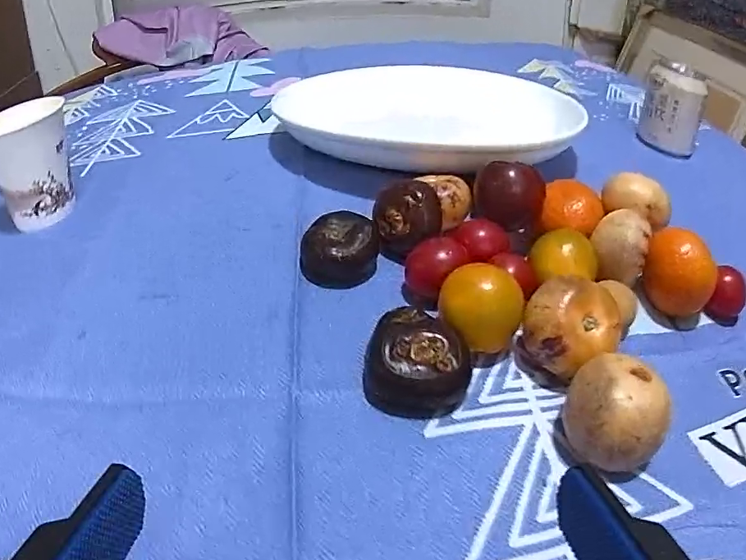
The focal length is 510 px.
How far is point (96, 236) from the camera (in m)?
0.300
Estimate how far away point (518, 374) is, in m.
0.213
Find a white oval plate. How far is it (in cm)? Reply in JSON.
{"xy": [423, 119], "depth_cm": 41.7}
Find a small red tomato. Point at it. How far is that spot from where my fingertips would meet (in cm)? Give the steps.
Where the fingertips would meet: pixel (348, 461), depth: about 13.1 cm
Small red tomato: pixel (437, 257), depth: about 23.5 cm
Ahead = object depth - fingertip depth = 23.5 - 13.1 = 10.4 cm
Right of the fingertips: about 4.2 cm
Down from the fingertips: about -6.9 cm
Distance = sqrt(ahead^2 + right^2 + down^2) = sqrt(10.4^2 + 4.2^2 + (-6.9)^2) = 13.2 cm
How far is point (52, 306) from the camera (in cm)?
24.9
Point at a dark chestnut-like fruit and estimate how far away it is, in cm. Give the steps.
Location: (409, 216)
Edge pixels: (378, 230), (438, 200)
Size in the image = sqrt((438 - 378)^2 + (230 - 200)^2) = 67 px
Real size: about 3.6 cm
Distance from the camera = focal length * real size / size in the image = 510 * 3.6 / 67 = 27.4 cm
